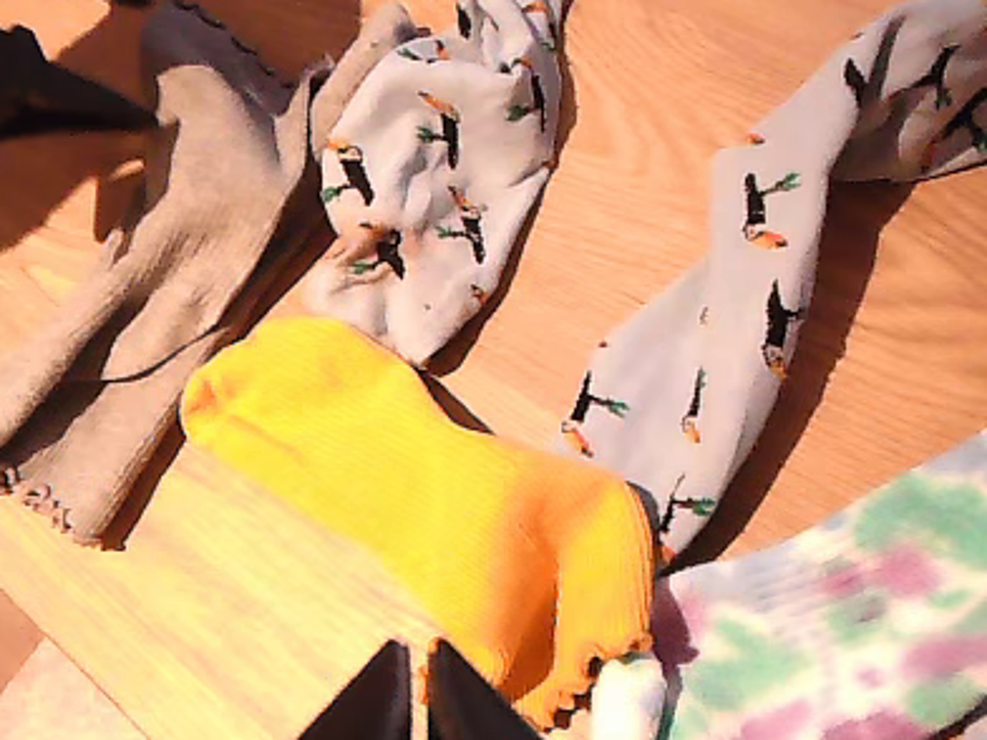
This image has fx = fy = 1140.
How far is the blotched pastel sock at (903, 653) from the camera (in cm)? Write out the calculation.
Actual size ≈ 6.8 cm
Edges: (851, 506), (932, 736)
Size in pixels = sqrt((932 - 851)^2 + (736 - 506)^2) = 244 px
Depth = focal length * actual size / size in pixels = 1140 * 6.8 / 244 = 31.8 cm
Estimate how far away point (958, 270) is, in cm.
37.5
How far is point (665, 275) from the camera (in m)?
0.402
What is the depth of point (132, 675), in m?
0.410
